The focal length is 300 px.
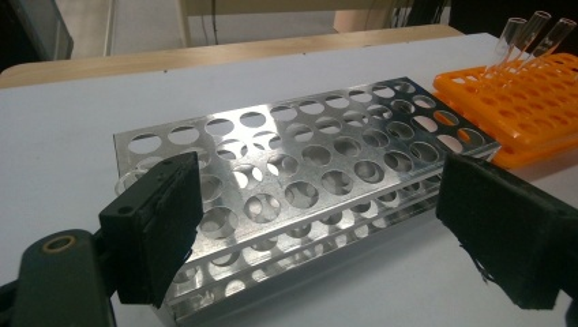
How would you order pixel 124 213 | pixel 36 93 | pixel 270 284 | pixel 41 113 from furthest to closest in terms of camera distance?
1. pixel 36 93
2. pixel 41 113
3. pixel 270 284
4. pixel 124 213

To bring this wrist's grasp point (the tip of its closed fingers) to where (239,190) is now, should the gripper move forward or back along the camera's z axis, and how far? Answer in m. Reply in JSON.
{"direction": "forward", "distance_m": 0.048}

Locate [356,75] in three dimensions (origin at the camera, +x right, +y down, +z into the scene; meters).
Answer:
(0.094, -0.123, 0.413)

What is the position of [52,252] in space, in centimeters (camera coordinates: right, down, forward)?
(-4.8, 1.8, 5.9)

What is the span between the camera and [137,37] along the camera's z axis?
6.501 ft

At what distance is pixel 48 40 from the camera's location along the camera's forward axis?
130.5 centimetres

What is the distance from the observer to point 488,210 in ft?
0.256

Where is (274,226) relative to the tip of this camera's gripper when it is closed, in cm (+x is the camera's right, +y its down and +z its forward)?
(-1.7, 3.0, 3.7)

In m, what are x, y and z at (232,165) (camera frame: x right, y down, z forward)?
(-0.033, 0.001, 0.172)

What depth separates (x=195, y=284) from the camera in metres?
0.151

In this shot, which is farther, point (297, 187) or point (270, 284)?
point (270, 284)

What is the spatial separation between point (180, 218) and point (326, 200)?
0.311 feet

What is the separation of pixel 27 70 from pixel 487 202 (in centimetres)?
52.7

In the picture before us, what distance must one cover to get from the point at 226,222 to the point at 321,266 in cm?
9.5

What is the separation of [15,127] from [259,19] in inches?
91.76

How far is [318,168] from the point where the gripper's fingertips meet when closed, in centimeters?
6.6

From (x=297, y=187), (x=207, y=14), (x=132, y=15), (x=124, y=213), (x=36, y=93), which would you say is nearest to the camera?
(x=124, y=213)

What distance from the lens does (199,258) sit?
0.134 m

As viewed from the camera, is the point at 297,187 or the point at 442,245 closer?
the point at 297,187

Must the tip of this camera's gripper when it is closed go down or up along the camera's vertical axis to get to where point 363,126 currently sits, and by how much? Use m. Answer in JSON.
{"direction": "up", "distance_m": 0.029}

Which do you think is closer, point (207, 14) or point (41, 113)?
point (41, 113)

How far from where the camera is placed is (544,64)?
378 millimetres

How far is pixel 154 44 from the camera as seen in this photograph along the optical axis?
1926mm

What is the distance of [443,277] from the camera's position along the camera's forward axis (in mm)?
214

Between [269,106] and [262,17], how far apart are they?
97.10 inches

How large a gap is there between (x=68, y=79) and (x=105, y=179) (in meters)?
0.225

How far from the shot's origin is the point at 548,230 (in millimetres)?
63
